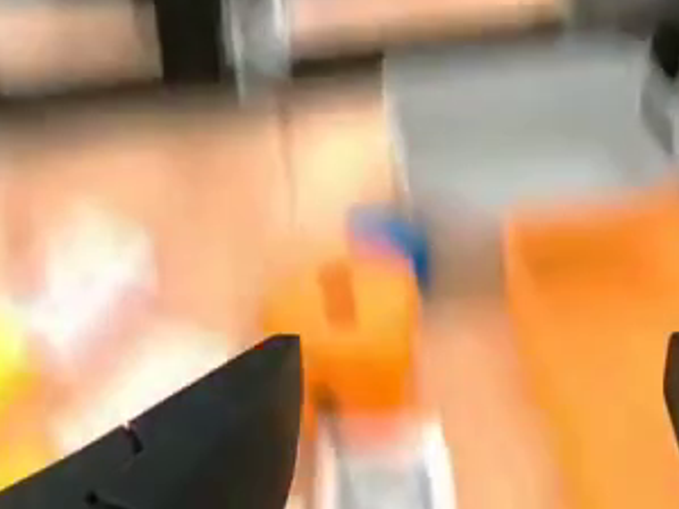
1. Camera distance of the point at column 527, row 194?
54.6 cm.
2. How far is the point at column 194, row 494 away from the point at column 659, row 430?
39.8 cm.
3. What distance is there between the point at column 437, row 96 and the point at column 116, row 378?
29.4 cm.
